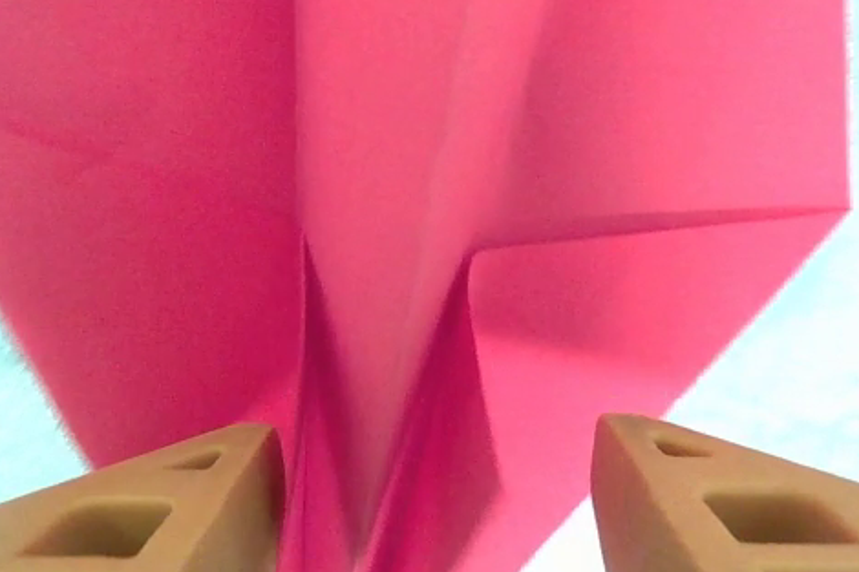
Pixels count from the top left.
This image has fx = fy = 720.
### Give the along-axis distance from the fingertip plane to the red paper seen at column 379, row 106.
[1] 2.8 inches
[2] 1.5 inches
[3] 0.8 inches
3

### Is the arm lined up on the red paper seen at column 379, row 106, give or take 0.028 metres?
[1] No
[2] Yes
1

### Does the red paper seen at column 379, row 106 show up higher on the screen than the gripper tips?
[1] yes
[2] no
1

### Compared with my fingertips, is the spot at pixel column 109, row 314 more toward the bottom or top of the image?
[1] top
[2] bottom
1

